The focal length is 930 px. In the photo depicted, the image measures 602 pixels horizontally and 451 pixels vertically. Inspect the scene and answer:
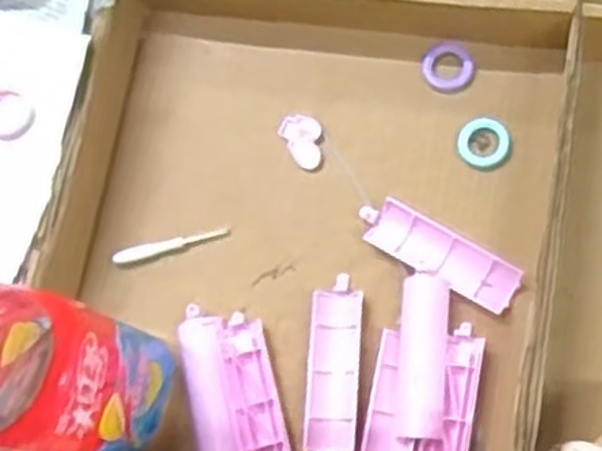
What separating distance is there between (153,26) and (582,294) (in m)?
0.386

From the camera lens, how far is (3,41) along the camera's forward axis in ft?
2.501

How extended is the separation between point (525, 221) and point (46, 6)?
1.283 feet

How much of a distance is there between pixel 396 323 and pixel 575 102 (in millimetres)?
200

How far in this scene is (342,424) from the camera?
642 millimetres

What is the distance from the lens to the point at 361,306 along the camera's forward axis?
66.3cm

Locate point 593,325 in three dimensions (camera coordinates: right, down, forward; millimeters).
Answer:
(206, 70, 627)

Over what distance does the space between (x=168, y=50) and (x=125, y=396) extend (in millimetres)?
280

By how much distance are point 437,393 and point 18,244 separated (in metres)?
0.323

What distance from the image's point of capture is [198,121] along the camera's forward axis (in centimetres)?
74.2

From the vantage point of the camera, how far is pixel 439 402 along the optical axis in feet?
2.047

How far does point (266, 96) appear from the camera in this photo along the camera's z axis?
2.395 ft

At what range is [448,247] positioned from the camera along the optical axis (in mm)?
655

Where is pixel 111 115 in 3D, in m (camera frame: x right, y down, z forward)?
(-0.135, -0.080, 0.749)

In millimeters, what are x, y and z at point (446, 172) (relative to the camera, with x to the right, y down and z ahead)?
(109, -39, 682)

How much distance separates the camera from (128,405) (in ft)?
2.040

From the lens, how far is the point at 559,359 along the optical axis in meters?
0.622
